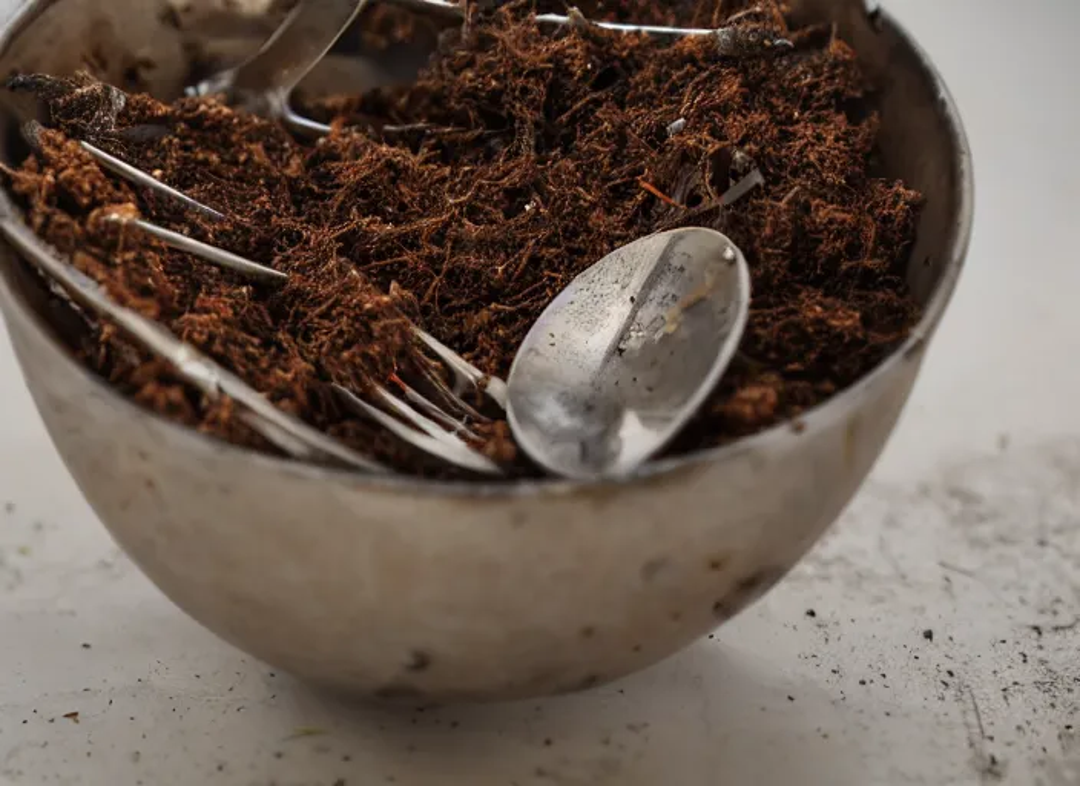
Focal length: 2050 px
**Question:** open gripper how much for the metal spoon at pixel (628, 352), in cm? Digits only.
**Answer:** 3.3

